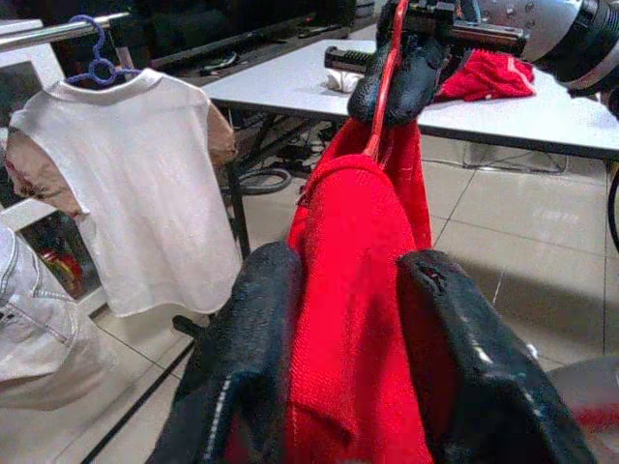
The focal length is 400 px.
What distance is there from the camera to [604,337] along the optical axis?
104.3 centimetres

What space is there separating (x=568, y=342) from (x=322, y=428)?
120.4cm

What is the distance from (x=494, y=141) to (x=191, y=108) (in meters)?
0.546

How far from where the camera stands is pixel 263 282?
77mm

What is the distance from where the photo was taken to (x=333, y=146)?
19.8cm

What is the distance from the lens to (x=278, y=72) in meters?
0.977

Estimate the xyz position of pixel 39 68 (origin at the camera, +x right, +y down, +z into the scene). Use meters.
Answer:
(-0.623, -0.378, 0.890)

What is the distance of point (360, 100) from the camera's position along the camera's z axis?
18.6cm

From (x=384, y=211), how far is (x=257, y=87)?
853mm

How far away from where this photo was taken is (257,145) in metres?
1.041

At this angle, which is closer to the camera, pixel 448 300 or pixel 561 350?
pixel 448 300

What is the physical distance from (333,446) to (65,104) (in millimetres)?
760

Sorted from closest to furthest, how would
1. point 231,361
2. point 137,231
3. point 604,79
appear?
point 231,361 → point 604,79 → point 137,231

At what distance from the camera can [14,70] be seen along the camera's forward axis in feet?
2.816

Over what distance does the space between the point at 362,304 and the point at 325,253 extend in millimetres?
16

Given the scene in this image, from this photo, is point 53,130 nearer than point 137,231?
Yes

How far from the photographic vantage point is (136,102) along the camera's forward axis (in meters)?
0.702

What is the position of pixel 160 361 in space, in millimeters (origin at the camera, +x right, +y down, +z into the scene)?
(-400, 334, 1030)

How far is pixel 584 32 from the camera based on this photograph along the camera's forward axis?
28.2 centimetres

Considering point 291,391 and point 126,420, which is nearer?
point 291,391

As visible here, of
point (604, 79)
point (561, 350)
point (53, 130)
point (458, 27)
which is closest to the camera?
point (458, 27)

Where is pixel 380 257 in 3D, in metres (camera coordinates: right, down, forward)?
(0.019, 0.007, 0.108)

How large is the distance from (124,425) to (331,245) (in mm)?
1020
